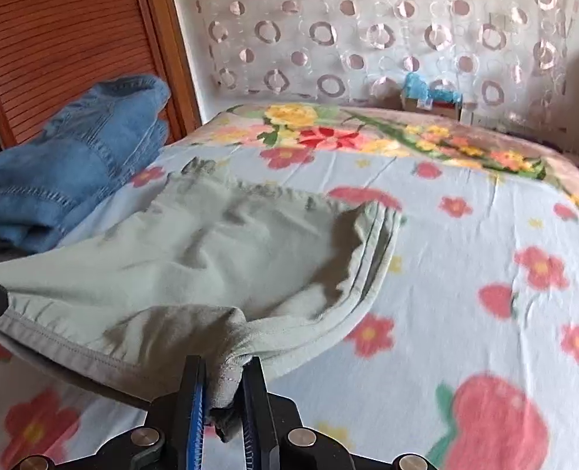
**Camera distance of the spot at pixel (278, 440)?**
About 7.8 centimetres.

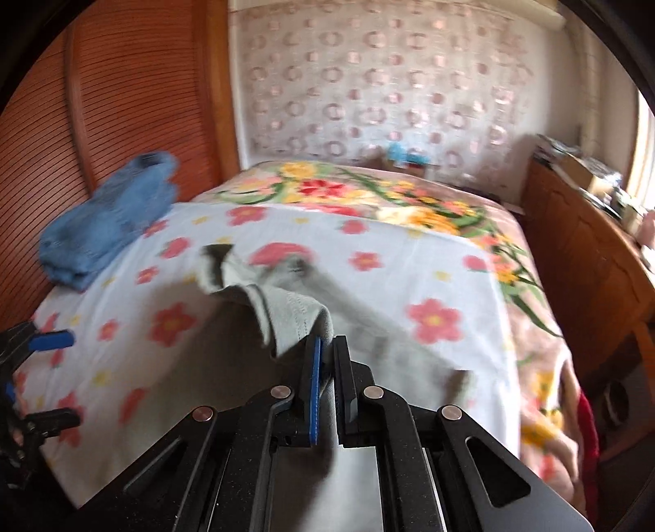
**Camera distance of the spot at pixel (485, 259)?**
About 30.0 centimetres.

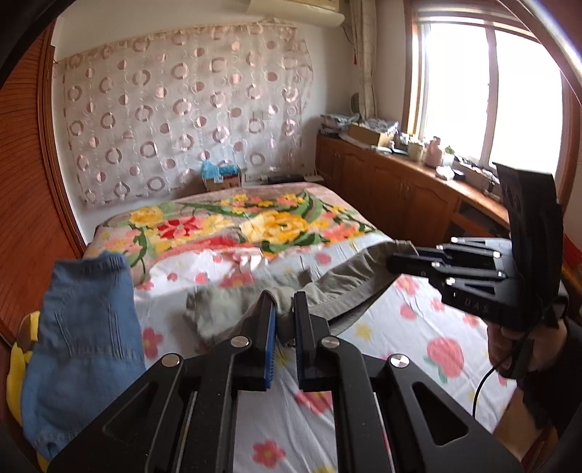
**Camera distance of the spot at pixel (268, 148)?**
About 178.9 centimetres.

